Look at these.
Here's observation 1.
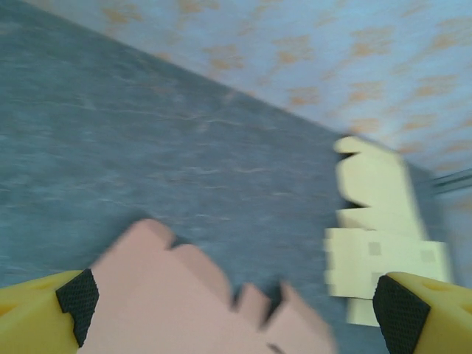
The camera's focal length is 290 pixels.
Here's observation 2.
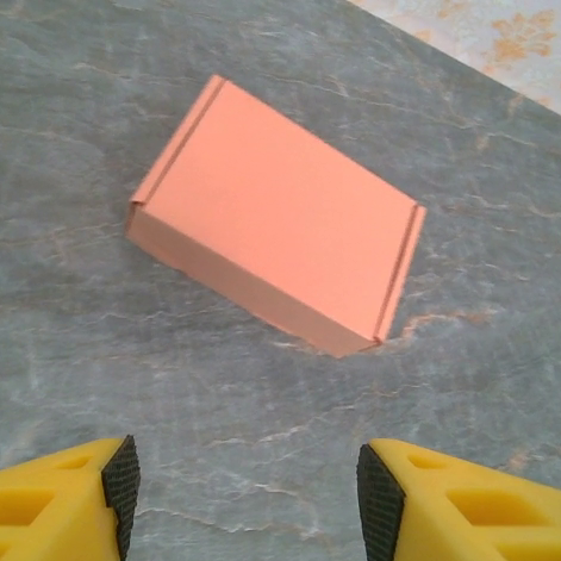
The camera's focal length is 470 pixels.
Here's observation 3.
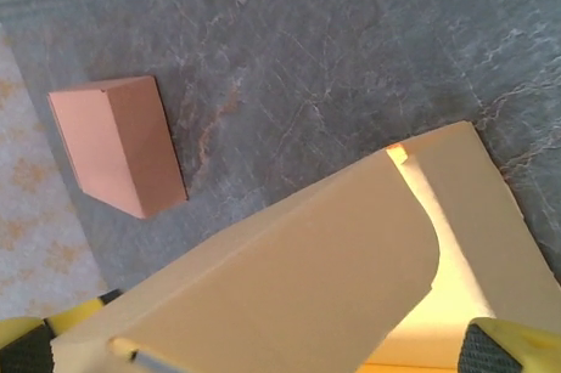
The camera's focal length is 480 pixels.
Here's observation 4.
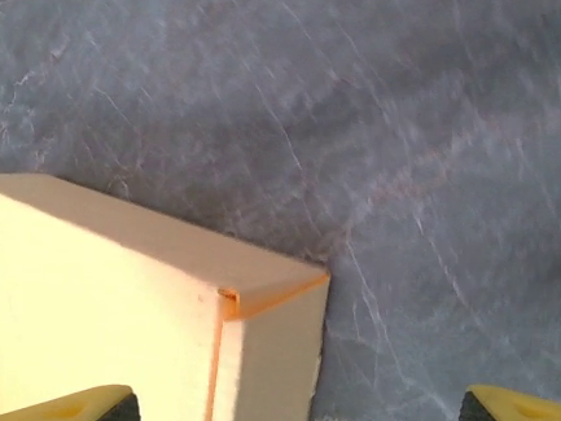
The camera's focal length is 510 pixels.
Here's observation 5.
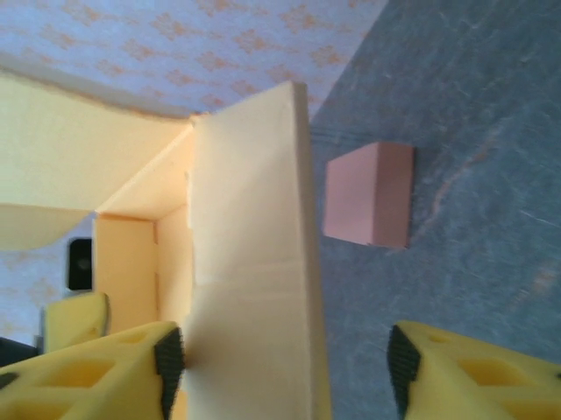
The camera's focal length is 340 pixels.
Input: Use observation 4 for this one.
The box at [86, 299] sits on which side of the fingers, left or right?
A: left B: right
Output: A
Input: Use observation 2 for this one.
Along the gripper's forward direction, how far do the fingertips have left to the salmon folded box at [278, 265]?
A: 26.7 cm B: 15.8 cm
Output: B
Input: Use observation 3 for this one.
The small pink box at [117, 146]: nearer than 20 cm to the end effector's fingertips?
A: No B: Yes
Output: A
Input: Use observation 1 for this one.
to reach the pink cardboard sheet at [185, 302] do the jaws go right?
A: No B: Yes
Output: A
